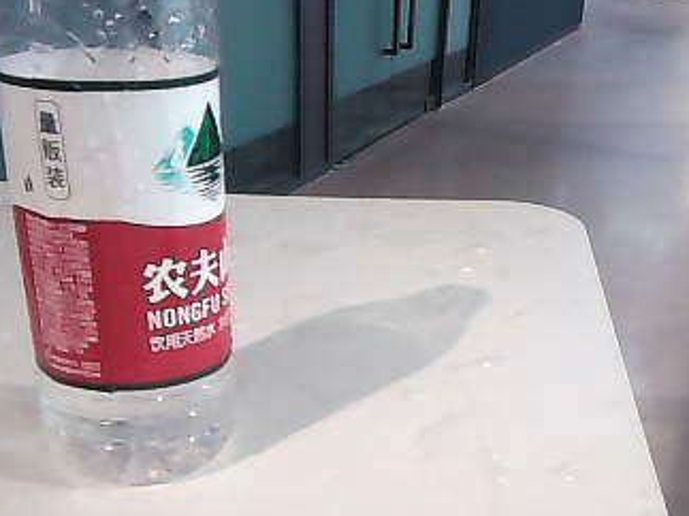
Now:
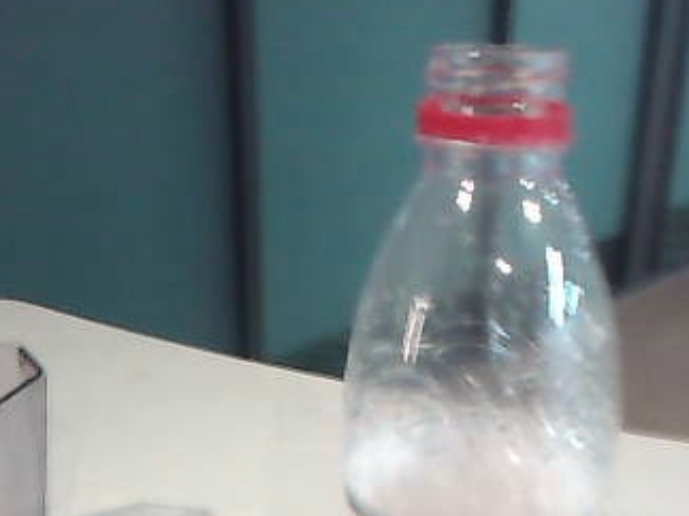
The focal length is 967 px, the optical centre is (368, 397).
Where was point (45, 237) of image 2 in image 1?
out of view
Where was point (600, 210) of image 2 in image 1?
[269, 101]
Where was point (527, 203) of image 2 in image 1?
out of view
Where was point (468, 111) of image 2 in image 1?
out of view
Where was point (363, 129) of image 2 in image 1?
hidden
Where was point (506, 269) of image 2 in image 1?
out of view
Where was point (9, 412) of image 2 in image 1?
out of view
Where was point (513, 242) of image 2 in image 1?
out of view
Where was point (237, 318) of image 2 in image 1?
out of view
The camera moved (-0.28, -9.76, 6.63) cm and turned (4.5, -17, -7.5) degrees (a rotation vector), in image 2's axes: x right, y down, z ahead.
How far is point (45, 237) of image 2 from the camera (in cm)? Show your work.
Same point in image 1: out of view, so can't triangulate
Estimated depth: about 171.4 cm
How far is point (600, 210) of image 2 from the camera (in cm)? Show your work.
Same point in image 1: (269, 101)
Lens distortion: small
With the camera's turn undone = (269, 101) rotated by (-4.5, 17, 7.5) degrees = (592, 186)
Shift in y = 186 - 210 = -24 px
Pixels from centre = 186 - 397 = -211 px
Depth = (focal length * move down - pixels from centre * move ahead) / shift = (967 * (-9.76) - (-211) * 6.63) / (-24) = (-9437.92 - (-1398.93)) / (-24) = -8038.99 / (-24) = 335.0 cm
